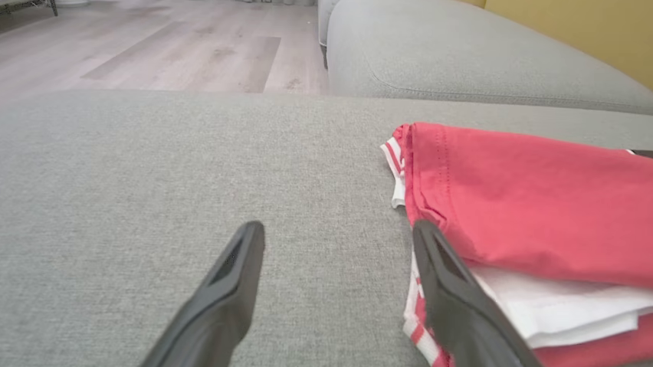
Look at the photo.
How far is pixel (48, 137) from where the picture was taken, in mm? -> Approximately 302 mm.
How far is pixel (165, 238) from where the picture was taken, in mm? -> Approximately 206 mm.
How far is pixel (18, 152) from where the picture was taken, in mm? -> Approximately 280 mm.
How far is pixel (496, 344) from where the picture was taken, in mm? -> Approximately 70 mm.
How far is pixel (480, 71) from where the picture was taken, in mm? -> Approximately 625 mm.
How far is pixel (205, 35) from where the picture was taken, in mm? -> Approximately 2161 mm.
